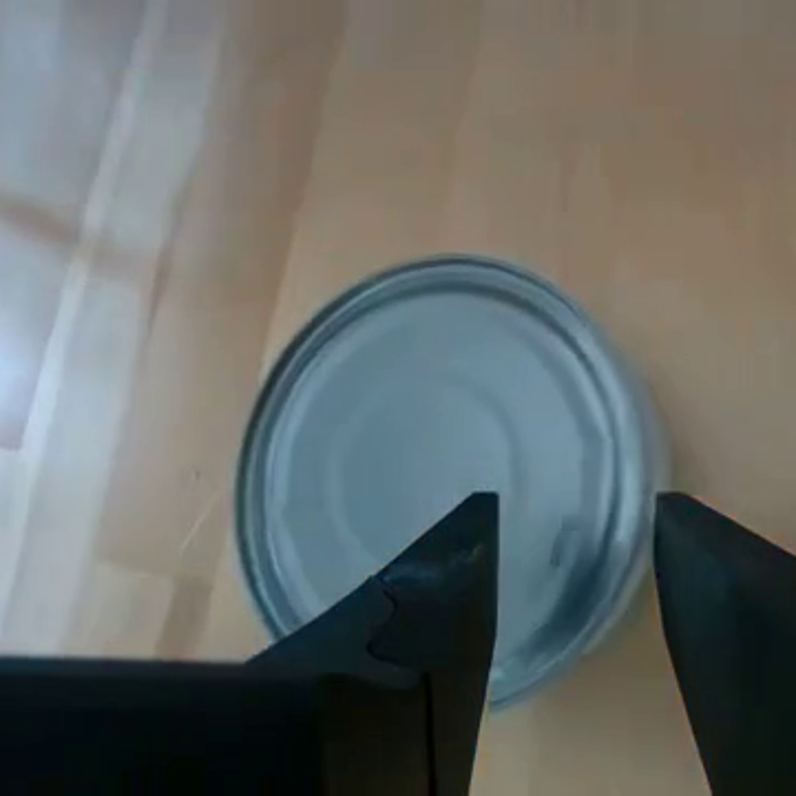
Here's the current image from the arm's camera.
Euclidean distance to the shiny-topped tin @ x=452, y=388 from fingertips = 33 millimeters
